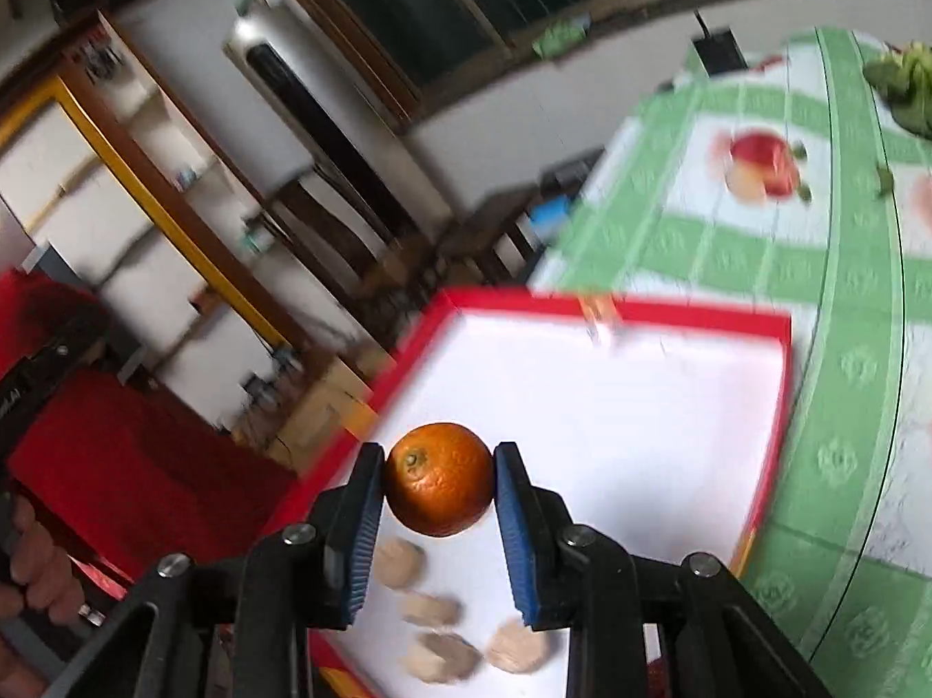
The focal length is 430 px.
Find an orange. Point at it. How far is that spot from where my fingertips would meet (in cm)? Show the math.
Where the fingertips would meet: at (439, 467), depth ≈ 12.9 cm
Orange: at (438, 469), depth ≈ 10.5 cm
Ahead = object depth - fingertip depth = 10.5 - 12.9 = -2.4 cm
Right of the fingertips ≈ 0.0 cm
Down from the fingertips ≈ -0.6 cm
Straight-line distance = √(ahead² + right² + down²) = √((-2.4)² + 0.0² + (-0.6)²) = 2.5 cm
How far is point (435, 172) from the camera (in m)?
1.988
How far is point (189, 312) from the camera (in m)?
1.684
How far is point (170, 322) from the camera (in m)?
1.637
